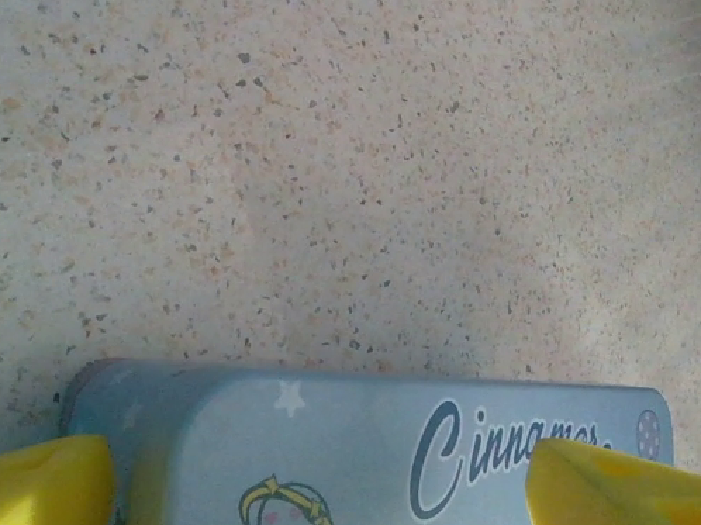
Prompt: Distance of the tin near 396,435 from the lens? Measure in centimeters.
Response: approx. 10 cm

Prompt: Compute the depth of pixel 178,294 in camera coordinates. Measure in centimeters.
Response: approx. 16 cm

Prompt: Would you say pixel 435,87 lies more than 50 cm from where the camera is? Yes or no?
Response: no

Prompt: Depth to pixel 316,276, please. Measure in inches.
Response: approx. 8 in

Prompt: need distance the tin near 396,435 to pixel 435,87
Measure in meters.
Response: approx. 0.18 m

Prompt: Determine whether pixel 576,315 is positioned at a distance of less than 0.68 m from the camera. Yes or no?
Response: yes

